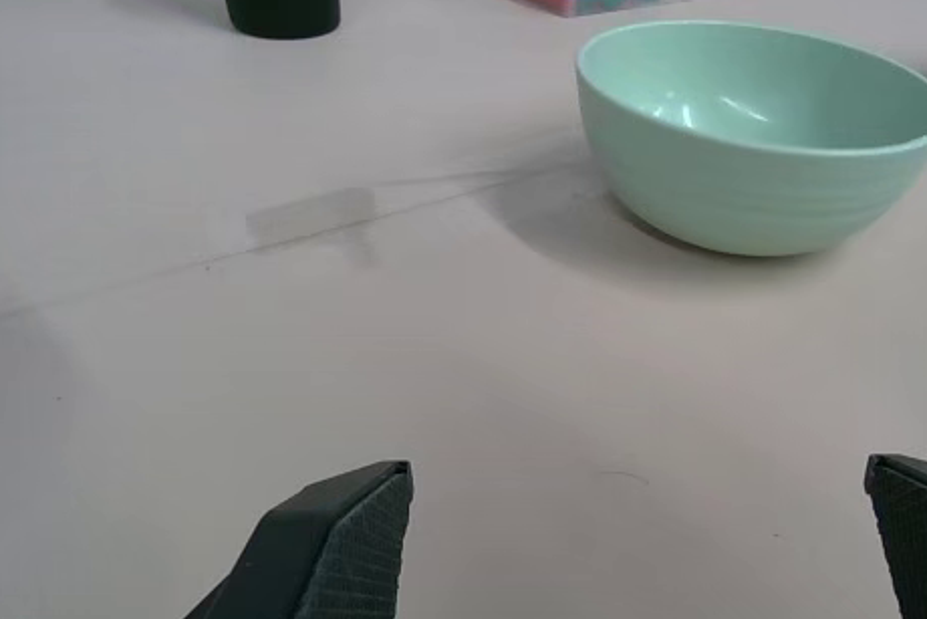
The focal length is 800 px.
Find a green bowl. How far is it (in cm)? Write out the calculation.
Pixel: (726, 166)
Edges: (584, 118), (923, 163)
Span in pixels = √((923 - 584)² + (163 - 118)²) = 342 px
Physical span ≈ 11.5 cm
Depth = focal length × physical span / span in pixels = 800 × 11.5 / 342 = 26.9 cm
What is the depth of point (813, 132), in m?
0.343
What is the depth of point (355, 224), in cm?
31.6
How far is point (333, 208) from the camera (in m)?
0.325
